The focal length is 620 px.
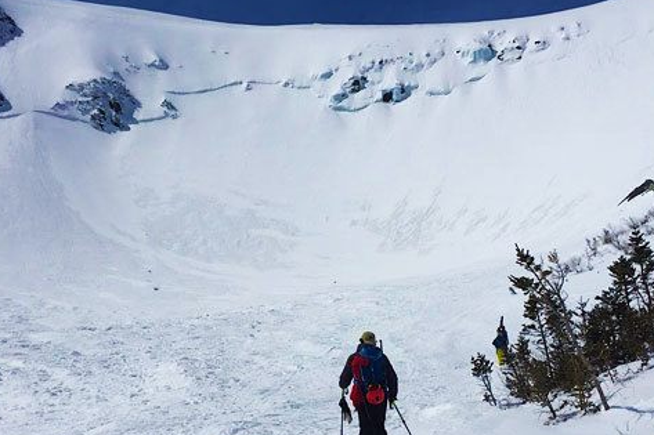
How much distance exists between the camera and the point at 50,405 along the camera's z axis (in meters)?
11.8

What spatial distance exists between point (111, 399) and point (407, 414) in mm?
6027

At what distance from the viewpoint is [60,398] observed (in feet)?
40.3

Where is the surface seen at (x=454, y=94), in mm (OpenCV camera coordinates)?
(12434, -12049, 60546)

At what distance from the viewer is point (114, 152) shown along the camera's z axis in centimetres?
5292

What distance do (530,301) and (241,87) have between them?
2415 inches

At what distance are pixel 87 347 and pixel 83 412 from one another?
607cm

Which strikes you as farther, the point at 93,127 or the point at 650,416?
the point at 93,127

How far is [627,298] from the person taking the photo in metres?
9.53

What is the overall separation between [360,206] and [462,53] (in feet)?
90.1

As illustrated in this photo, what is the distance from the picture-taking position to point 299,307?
23025mm

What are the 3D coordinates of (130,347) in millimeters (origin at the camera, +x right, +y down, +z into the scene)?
(-5494, 3634, 17073)

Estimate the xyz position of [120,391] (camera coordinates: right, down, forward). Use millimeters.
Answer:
(-4320, 3651, 12787)

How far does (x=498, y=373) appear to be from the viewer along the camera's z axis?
1309 cm

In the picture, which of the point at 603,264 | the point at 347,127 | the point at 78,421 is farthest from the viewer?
the point at 347,127

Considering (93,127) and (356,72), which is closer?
(93,127)

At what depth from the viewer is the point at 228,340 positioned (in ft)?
59.0

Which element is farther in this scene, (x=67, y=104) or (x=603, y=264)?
(x=67, y=104)

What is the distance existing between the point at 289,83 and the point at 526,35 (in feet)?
83.7

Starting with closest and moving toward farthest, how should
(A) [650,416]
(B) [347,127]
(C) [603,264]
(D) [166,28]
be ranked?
(A) [650,416], (C) [603,264], (B) [347,127], (D) [166,28]

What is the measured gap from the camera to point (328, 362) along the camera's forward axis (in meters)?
15.4

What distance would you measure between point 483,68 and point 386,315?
157 feet

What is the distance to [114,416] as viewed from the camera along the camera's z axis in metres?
10.9
